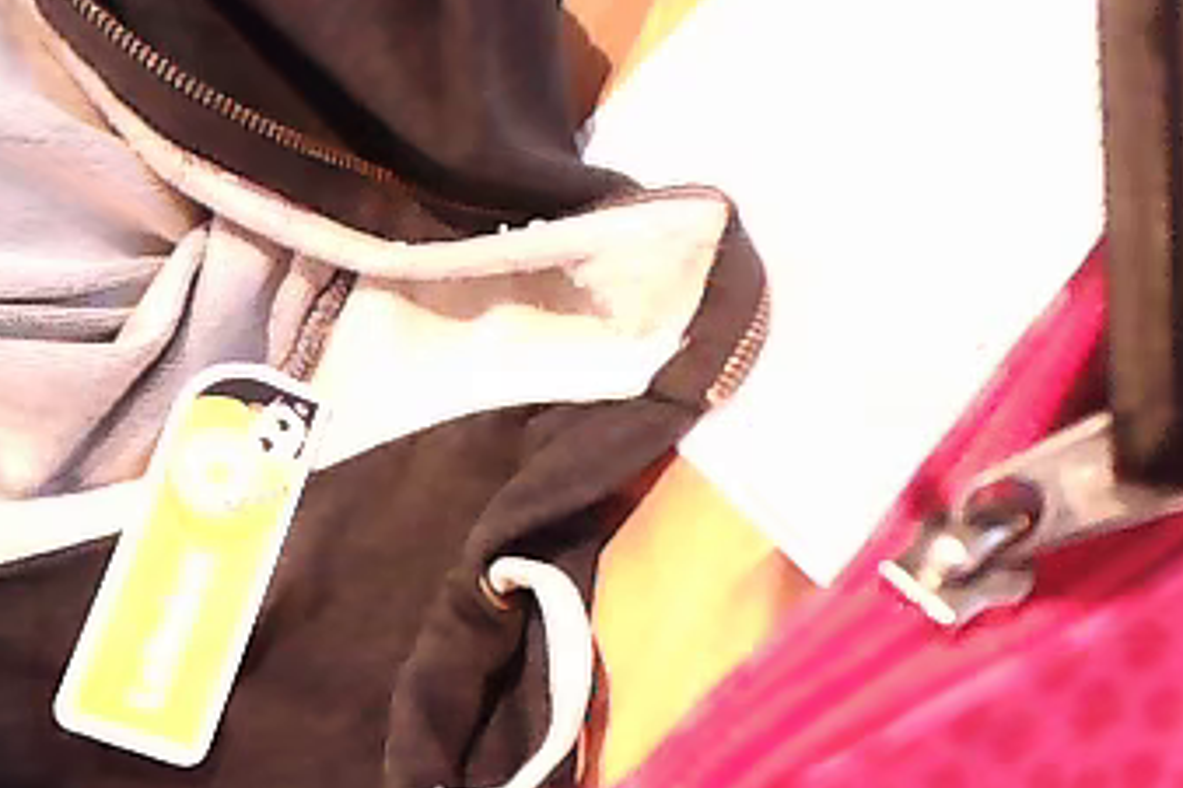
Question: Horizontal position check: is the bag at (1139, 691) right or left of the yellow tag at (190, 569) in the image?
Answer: Right.

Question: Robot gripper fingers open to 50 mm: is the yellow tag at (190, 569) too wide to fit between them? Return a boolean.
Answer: False

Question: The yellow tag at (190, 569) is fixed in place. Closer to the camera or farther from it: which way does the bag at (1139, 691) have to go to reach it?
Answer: Farther.

